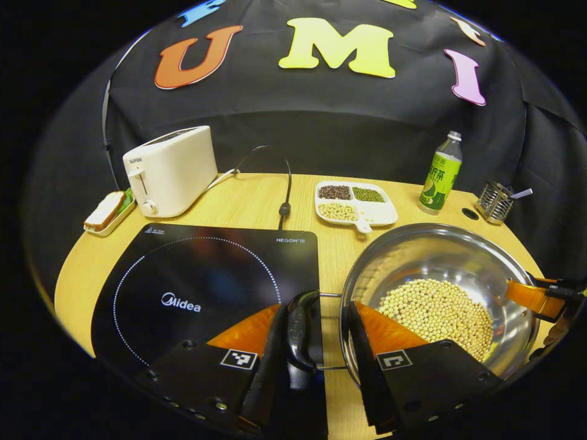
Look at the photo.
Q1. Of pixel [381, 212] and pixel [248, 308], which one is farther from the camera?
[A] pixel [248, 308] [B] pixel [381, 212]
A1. [B]

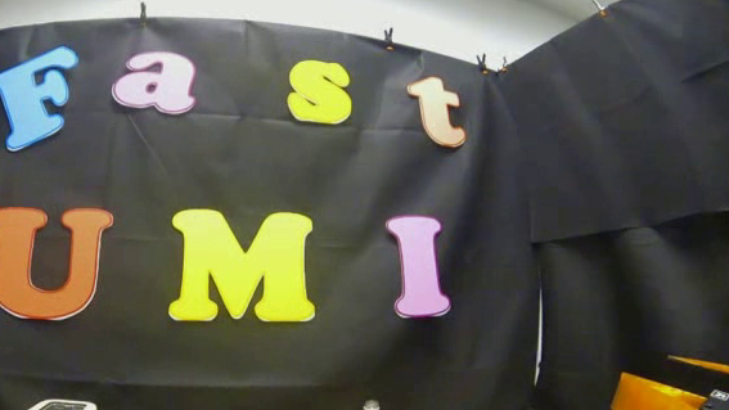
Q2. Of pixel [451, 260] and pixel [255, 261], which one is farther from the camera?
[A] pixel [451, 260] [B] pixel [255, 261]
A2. [A]

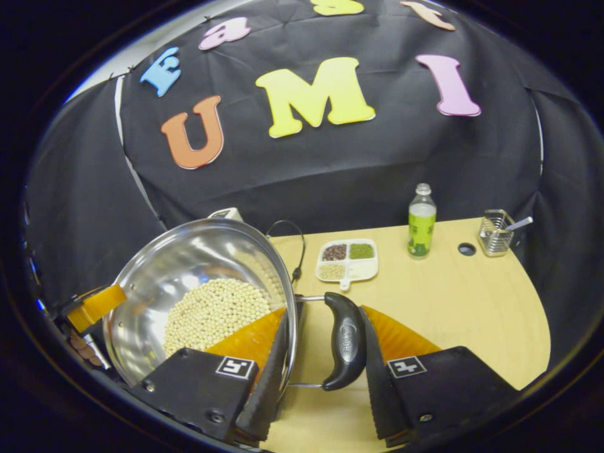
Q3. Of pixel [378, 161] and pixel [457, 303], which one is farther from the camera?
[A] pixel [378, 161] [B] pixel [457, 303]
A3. [A]

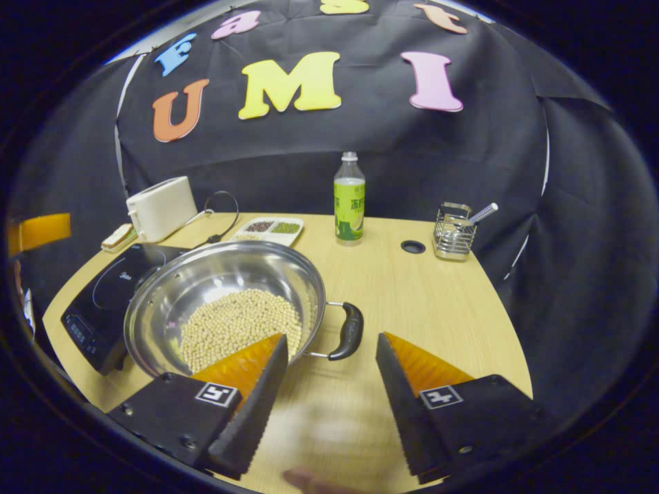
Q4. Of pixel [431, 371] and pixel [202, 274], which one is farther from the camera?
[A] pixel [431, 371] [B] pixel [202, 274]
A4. [B]

